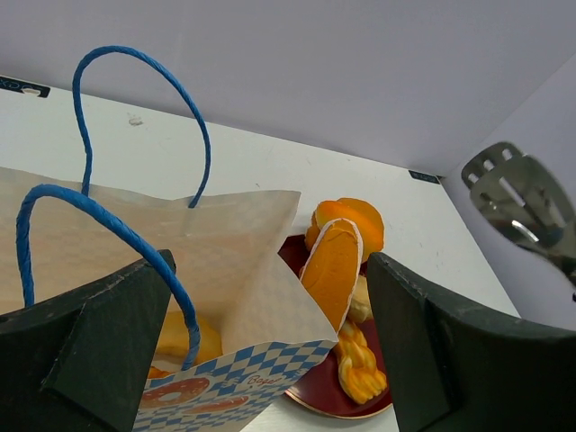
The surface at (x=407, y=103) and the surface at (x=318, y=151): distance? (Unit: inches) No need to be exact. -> 9 in
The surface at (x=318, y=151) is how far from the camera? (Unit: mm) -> 868 mm
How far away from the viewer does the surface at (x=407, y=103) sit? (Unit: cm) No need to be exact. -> 82 cm
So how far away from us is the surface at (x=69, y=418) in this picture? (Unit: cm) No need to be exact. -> 8 cm
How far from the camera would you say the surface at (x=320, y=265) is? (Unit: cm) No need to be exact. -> 49 cm
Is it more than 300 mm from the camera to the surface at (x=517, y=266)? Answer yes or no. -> Yes
